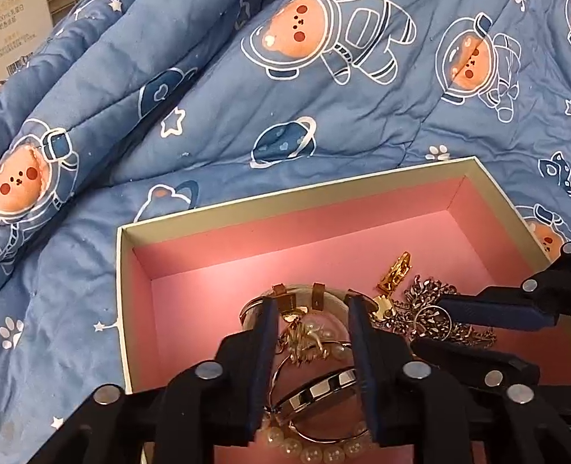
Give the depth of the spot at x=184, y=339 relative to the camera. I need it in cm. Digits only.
16
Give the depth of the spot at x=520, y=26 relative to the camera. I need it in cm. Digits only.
21
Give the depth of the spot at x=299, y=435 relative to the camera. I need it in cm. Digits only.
13
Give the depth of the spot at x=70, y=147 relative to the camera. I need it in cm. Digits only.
16
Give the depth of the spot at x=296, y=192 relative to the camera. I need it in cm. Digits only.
16
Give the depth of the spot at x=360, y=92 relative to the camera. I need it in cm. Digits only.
22
